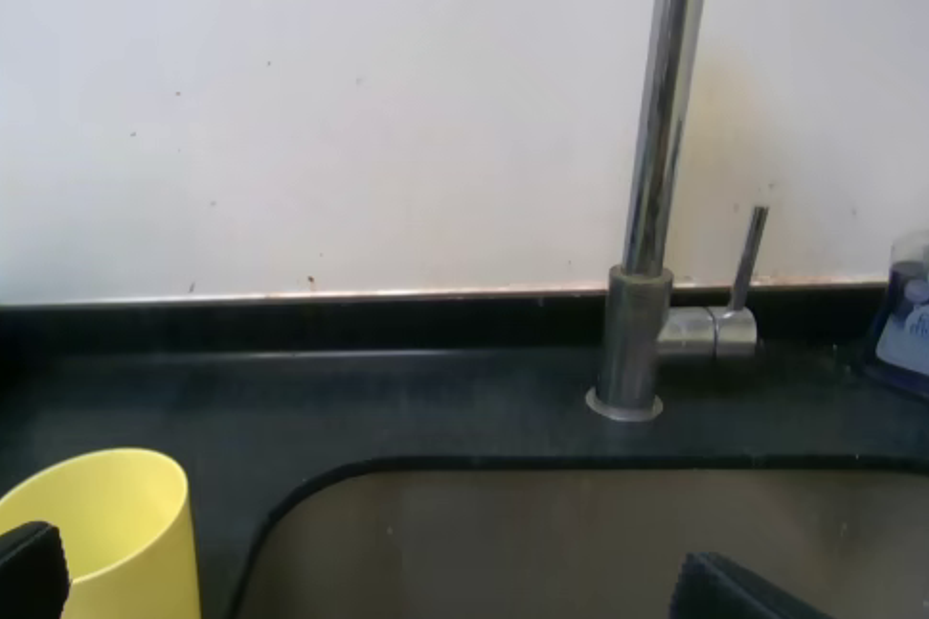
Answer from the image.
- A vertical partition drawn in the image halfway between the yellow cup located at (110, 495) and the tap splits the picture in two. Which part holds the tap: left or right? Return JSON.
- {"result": "right"}
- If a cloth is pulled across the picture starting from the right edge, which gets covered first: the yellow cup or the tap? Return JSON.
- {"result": "the tap"}
